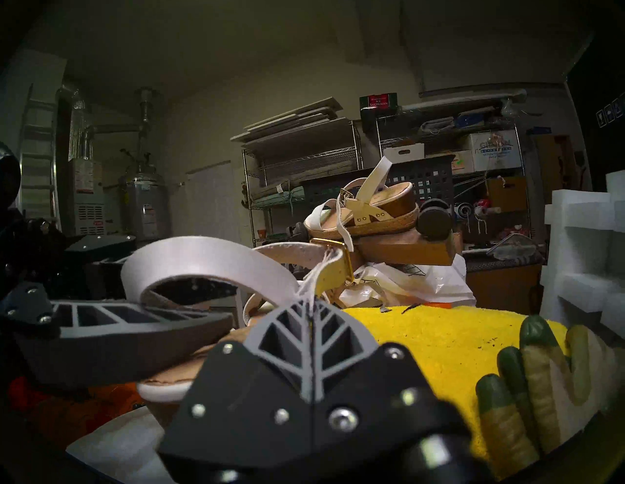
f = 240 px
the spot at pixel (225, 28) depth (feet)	7
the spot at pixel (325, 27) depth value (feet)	8
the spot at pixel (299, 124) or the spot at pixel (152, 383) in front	spot at pixel (152, 383)
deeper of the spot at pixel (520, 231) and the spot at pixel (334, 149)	spot at pixel (334, 149)
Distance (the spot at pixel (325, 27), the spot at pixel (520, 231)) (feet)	9
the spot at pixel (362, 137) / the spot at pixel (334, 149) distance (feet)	1
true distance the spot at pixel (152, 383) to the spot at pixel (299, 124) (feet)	8
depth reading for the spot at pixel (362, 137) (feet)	8
